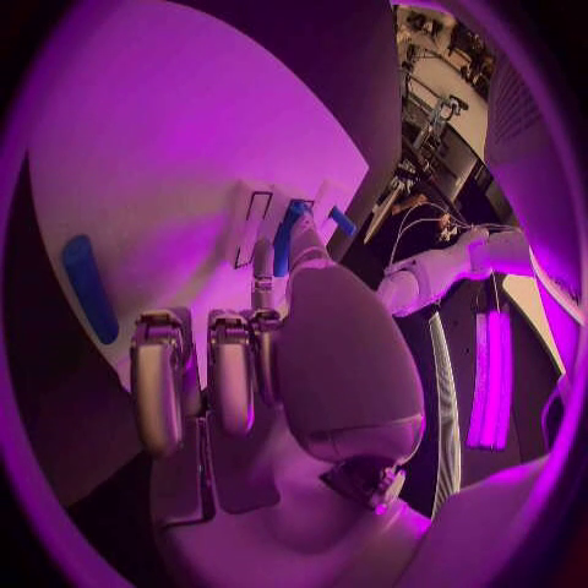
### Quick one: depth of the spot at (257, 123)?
7.7 cm

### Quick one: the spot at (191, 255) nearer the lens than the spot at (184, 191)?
No

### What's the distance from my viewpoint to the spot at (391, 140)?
27.2 cm

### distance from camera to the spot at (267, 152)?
9.7 cm

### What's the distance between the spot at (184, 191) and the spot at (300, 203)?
8.8 cm

